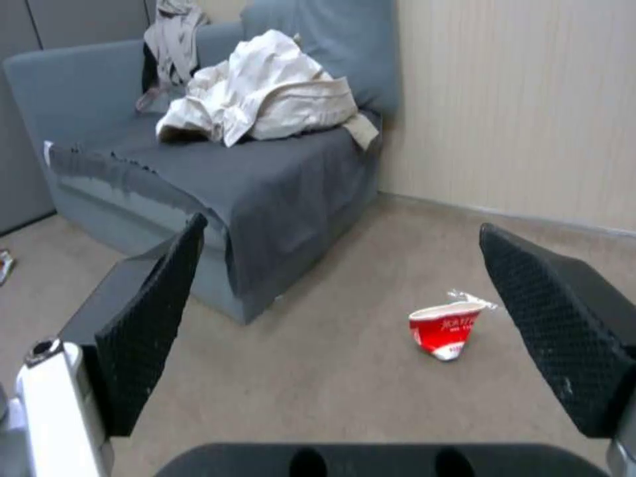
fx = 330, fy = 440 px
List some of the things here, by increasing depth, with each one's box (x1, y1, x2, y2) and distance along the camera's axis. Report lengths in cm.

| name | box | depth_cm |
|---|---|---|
| red crumpled paper cup | [409, 302, 487, 361] | 67.8 |
| dark gray blanket | [50, 115, 380, 296] | 75.5 |
| gray sofa | [4, 23, 381, 324] | 75.7 |
| white crumpled cloth | [156, 30, 379, 150] | 92.1 |
| blue-gray cushion | [241, 0, 401, 114] | 106.5 |

